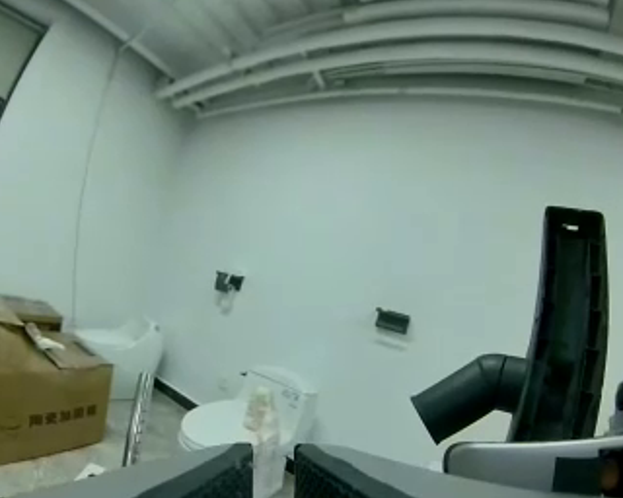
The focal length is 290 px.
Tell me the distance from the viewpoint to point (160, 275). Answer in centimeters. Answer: 226.6 cm
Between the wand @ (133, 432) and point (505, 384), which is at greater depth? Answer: the wand @ (133, 432)
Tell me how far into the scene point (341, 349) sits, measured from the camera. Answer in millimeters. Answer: 1551 mm
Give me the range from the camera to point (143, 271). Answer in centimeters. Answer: 232.2 cm
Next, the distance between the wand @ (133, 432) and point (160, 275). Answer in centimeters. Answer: 207.9 cm
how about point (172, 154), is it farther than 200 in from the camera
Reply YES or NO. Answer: NO
